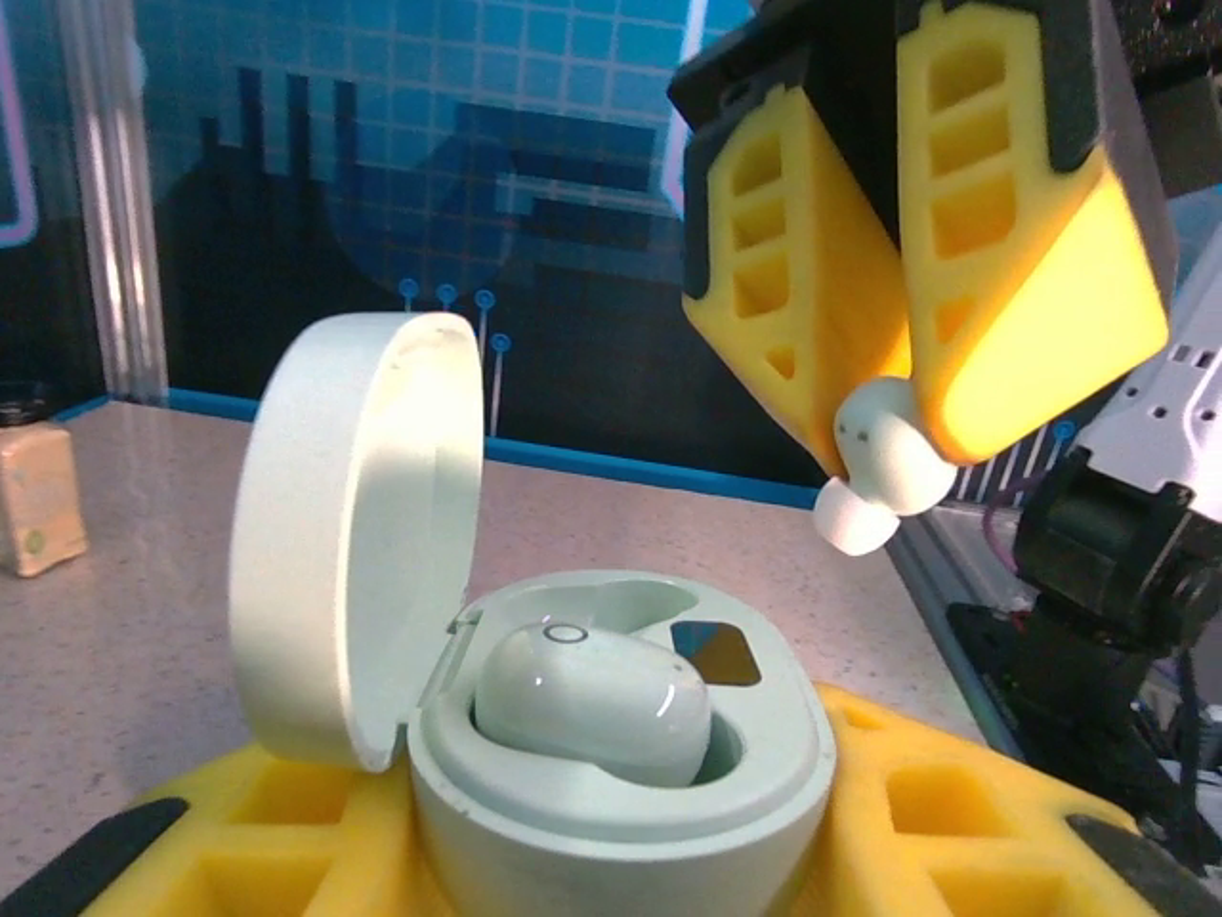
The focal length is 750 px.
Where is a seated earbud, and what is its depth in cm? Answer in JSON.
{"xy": [590, 705], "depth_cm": 6.1}
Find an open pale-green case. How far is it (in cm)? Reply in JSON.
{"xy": [611, 818], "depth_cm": 5.3}
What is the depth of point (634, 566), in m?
0.531
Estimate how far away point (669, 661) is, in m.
0.067
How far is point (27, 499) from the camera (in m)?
0.412
